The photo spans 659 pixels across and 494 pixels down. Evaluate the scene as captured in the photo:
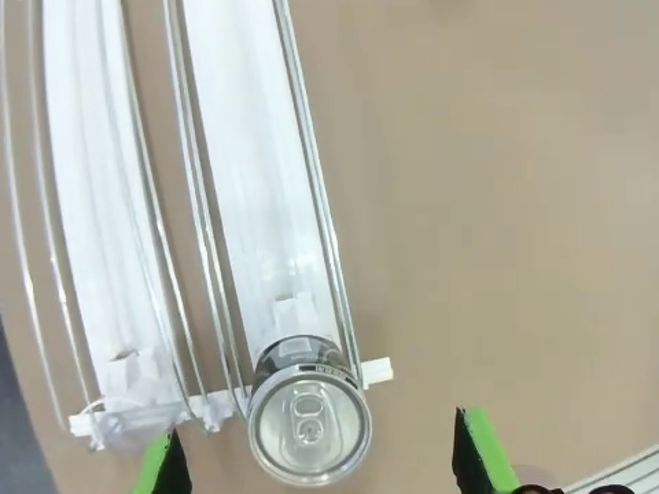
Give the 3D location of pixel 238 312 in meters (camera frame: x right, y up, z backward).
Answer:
(-0.064, -0.045, -0.342)

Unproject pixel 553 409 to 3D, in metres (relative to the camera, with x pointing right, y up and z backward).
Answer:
(0.189, -0.131, -0.369)

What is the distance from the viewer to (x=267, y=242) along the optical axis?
1.122ft

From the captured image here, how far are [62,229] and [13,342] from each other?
100 millimetres

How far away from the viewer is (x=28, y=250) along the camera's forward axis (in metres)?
0.33

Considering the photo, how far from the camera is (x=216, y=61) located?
1.115 ft

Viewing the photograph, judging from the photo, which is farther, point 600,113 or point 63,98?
point 600,113

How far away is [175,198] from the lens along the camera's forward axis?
339mm

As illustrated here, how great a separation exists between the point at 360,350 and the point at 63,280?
0.23m

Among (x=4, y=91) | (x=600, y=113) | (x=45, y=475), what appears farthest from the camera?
(x=45, y=475)

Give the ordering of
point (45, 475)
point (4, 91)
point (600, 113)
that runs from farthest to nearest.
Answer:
point (45, 475), point (600, 113), point (4, 91)

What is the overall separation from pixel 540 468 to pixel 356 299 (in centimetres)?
22.0

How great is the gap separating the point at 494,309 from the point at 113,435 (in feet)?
1.01

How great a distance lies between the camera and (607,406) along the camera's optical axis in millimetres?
375

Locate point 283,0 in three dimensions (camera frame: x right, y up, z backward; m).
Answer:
(-0.033, 0.189, -0.347)

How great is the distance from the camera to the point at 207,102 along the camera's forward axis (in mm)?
339

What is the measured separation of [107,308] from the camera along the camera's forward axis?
1.085ft

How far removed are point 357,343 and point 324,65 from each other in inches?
8.10

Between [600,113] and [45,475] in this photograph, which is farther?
[45,475]

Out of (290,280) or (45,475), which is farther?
(45,475)

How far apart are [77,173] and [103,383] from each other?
0.16m

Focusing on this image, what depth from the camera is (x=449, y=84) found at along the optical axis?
0.36 m

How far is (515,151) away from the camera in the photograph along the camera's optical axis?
36.6 cm
